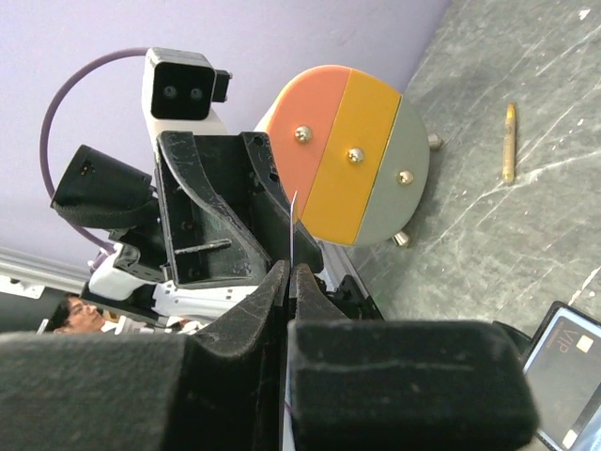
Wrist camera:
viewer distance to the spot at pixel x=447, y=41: 24.8 inches
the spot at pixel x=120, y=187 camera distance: 11.3 inches
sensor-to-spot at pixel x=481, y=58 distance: 20.8 inches
